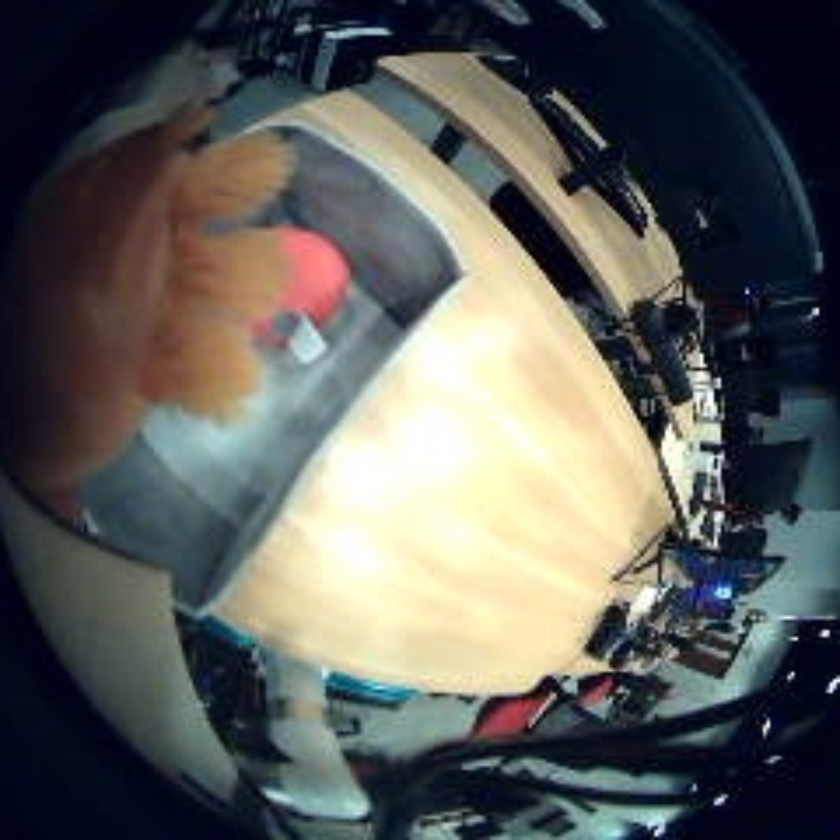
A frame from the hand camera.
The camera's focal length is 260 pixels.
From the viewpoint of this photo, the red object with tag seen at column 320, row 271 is 20.4 cm away.
